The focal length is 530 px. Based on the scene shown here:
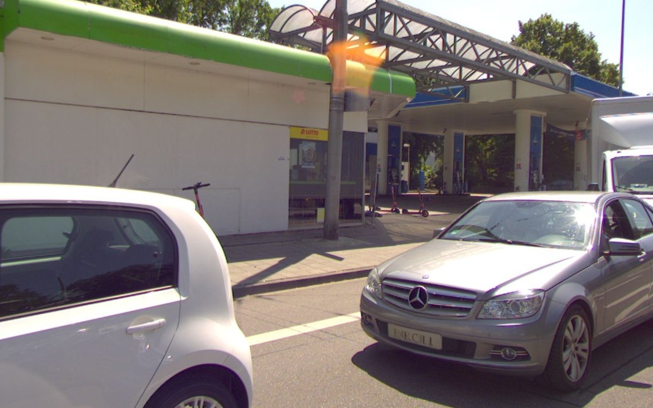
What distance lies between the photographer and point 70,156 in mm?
8680

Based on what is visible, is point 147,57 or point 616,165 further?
point 616,165

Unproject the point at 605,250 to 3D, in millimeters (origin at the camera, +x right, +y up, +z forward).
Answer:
(2327, -370, 4716)

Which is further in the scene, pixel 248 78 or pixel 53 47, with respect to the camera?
pixel 248 78

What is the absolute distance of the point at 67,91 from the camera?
8.54 m

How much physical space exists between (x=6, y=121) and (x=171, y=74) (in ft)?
10.3

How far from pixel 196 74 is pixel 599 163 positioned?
8.61m

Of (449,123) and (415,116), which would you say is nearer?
(415,116)

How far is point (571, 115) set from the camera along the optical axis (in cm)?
3084

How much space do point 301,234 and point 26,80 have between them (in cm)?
641

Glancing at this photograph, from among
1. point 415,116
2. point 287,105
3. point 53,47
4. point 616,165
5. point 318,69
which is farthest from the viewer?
point 415,116

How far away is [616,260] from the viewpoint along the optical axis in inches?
189

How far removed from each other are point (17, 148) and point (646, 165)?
12.0 meters

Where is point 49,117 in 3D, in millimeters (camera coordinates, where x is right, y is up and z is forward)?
(-4673, 1397, 8396)

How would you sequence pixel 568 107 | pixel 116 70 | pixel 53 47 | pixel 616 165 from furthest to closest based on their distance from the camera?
pixel 568 107 → pixel 616 165 → pixel 116 70 → pixel 53 47

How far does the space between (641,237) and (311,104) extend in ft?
27.5

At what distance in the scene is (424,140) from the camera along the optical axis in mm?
53596

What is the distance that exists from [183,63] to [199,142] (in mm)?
1557

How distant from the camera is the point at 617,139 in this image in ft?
36.4

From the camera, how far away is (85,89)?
28.7 ft

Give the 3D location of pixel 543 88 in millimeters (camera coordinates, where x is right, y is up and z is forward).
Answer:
(8900, 4640, 22600)

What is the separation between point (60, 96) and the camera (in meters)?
8.46

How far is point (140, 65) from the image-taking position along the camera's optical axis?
9.49m
